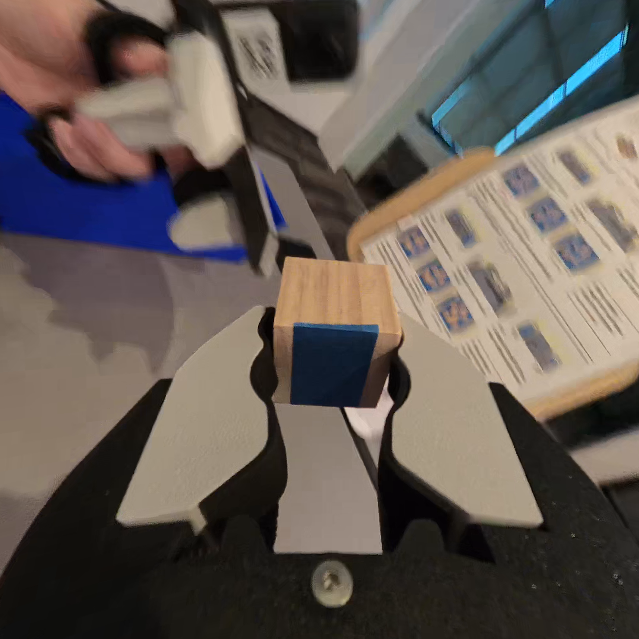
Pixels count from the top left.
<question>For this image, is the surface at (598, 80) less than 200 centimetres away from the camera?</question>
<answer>Nope</answer>
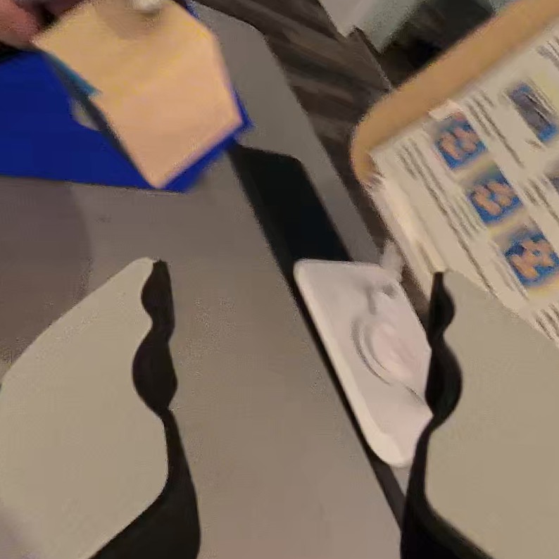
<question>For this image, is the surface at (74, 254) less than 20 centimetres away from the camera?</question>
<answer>Nope</answer>
